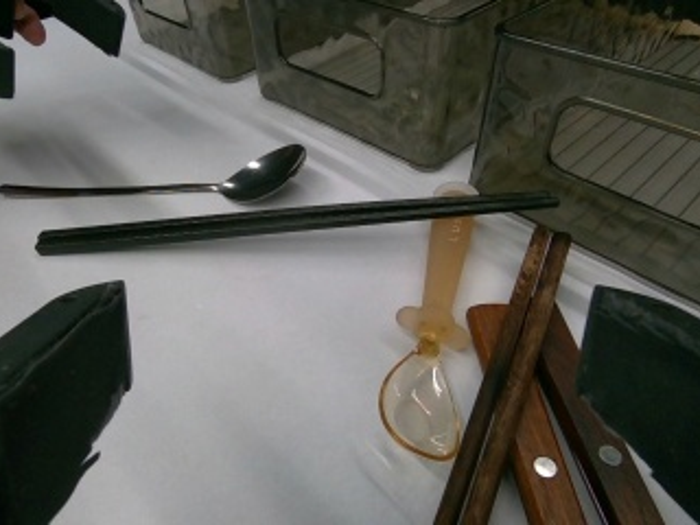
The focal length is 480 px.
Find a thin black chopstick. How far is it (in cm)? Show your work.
Location: (125, 235)
Edges: (37, 244), (551, 194)
Size in pixels = √((551 − 37)² + (244 − 194)²) = 516 px
Actual size ≈ 23.7 cm
Distance = focal length × actual size / size in pixels = 480 × 23.7 / 516 = 22.0 cm
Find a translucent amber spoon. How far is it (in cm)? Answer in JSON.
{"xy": [418, 410], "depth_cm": 15.7}
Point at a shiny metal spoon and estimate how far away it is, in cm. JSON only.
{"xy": [263, 176], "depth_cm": 23.8}
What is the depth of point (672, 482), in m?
0.07
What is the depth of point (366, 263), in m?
0.21
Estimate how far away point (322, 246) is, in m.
0.22
